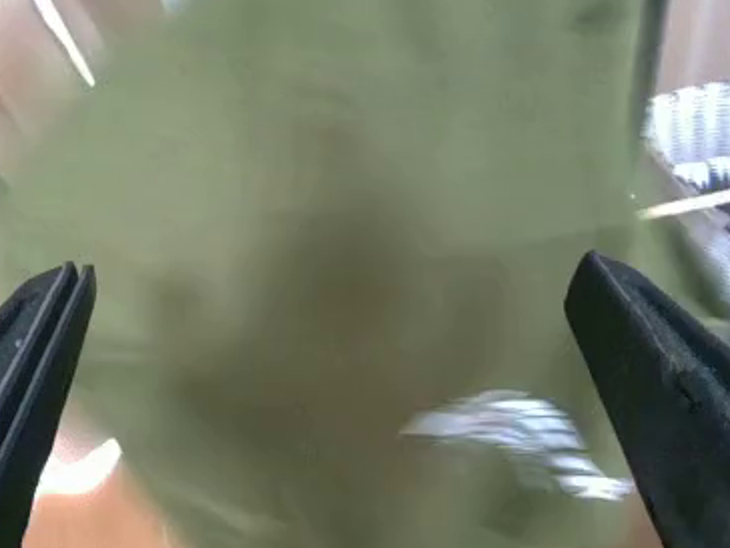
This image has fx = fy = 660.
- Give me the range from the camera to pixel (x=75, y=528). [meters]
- It's roughly 1.273 meters from the lens.
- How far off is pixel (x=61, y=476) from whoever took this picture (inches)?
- That's 53.1 inches.
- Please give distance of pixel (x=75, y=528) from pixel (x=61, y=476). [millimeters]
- About 130 millimeters apart.
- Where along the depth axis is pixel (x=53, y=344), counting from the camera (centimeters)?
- The depth is 11.6 centimeters.
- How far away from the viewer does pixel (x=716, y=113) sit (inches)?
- About 43.0 inches.
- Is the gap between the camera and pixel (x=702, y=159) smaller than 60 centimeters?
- no
